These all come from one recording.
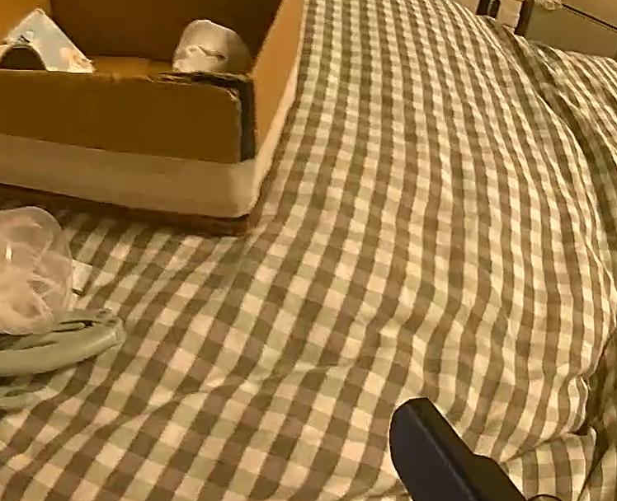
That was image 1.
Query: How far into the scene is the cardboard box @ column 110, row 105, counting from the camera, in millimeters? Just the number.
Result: 220
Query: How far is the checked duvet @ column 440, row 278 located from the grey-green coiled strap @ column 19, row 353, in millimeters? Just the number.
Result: 225
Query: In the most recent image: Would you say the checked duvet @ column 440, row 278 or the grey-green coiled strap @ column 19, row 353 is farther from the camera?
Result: checked duvet
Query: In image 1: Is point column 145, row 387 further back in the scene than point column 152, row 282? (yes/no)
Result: no
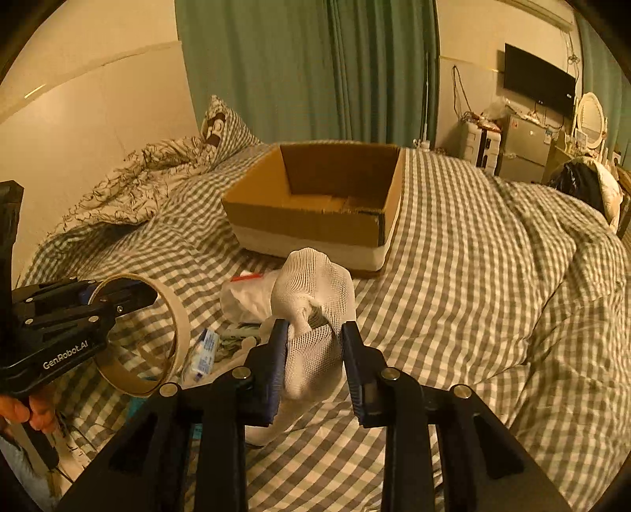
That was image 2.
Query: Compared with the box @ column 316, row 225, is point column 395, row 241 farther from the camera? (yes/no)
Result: yes
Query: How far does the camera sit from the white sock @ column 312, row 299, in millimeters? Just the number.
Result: 120
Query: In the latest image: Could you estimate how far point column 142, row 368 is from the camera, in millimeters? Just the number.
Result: 191
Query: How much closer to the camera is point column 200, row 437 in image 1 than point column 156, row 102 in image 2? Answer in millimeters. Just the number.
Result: 340
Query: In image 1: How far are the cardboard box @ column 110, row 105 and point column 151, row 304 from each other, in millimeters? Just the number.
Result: 101
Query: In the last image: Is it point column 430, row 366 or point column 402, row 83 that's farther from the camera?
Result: point column 402, row 83
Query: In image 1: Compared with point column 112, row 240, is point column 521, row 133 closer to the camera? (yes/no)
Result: no
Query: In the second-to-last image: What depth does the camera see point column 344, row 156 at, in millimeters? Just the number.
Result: 340
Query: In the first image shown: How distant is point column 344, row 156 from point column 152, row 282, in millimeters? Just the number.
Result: 155
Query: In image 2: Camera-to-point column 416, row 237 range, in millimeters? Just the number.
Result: 346
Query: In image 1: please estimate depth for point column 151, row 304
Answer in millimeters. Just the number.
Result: 245
